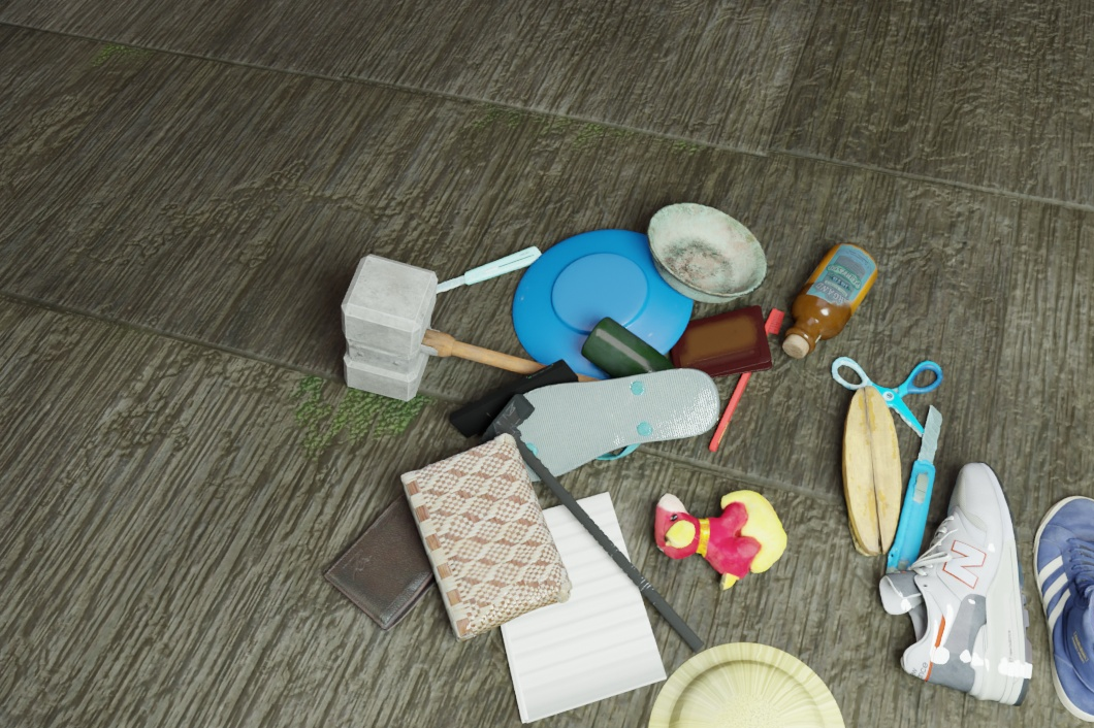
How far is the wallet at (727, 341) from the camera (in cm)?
112.0
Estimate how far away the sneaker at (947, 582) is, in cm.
91.9
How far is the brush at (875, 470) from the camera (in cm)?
101.0
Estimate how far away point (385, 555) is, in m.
0.969
